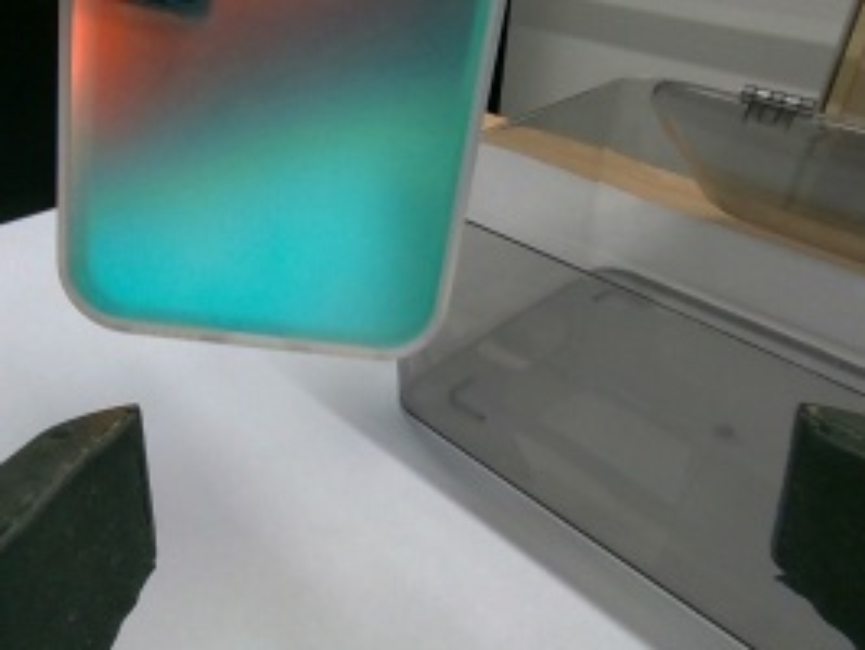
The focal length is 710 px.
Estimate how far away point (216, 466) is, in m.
0.271
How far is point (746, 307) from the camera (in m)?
0.348
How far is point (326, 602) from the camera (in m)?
0.225
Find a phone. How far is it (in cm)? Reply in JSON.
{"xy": [271, 131], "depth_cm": 12.1}
